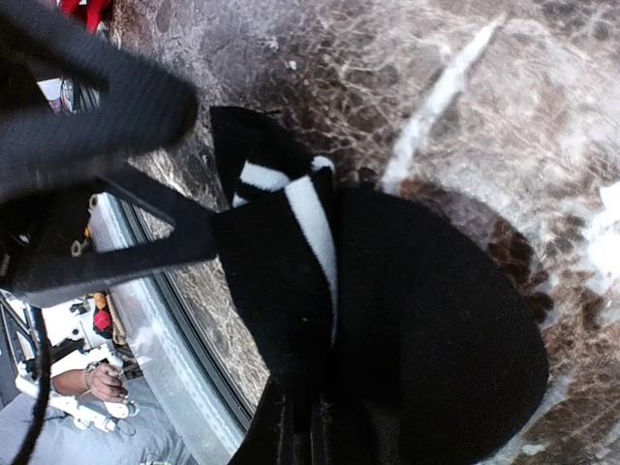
Q: Distance, the spot at (243,190) to the spot at (252,413) (inches)?
A: 5.6 inches
Q: Distance, the spot at (116,232) to the spot at (112,330) (inches)?
A: 14.3 inches
Q: Distance, the spot at (200,355) to the spot at (333,418) (inches)?
A: 6.2 inches
Q: Find the distance between the spot at (200,355) and the camera. Measure in inches.
A: 7.8 inches
Q: does the spot at (252,413) exceed 10 inches in distance from the camera
(yes/no)
A: no
Q: From the camera, how far is the spot at (112,330) (inches)?
A: 21.0 inches
Q: Quick one: depth of the spot at (220,110) (inches)?
A: 3.2 inches
